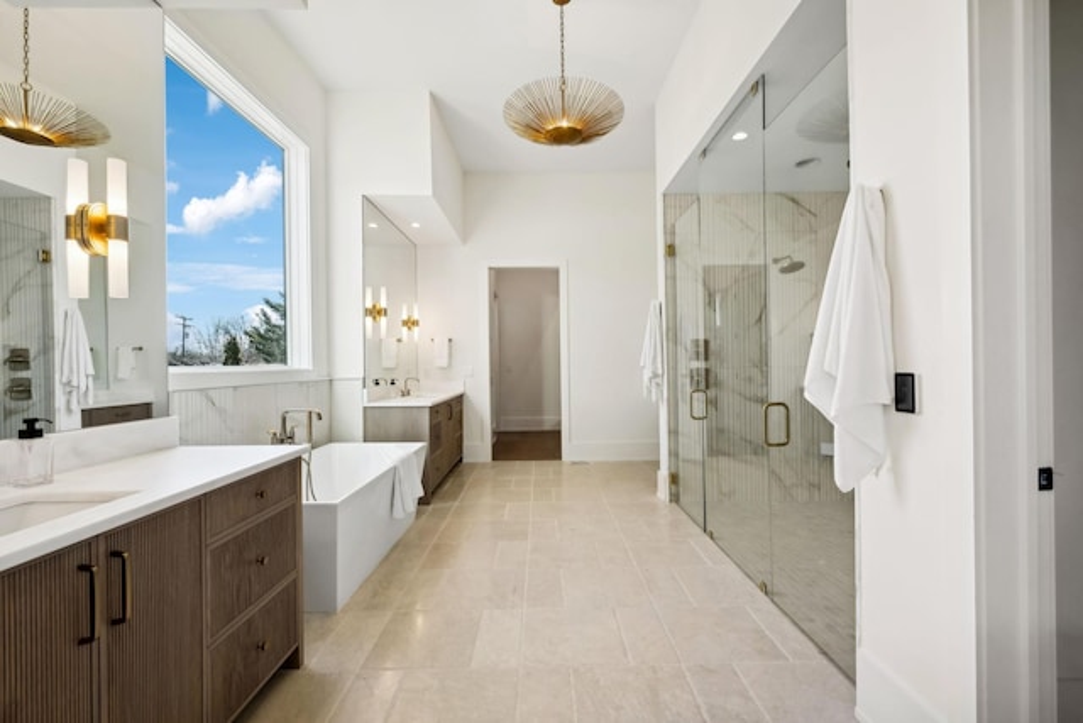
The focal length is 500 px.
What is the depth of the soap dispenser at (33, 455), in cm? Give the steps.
Edge pixels: (33, 416), (33, 485)
Actual span: about 20.5 cm
Apparent span = 485 - 416 = 69 px
Depth = focal length * actual span / apparent span = 500 * 20.5 / 69 = 148.6 cm
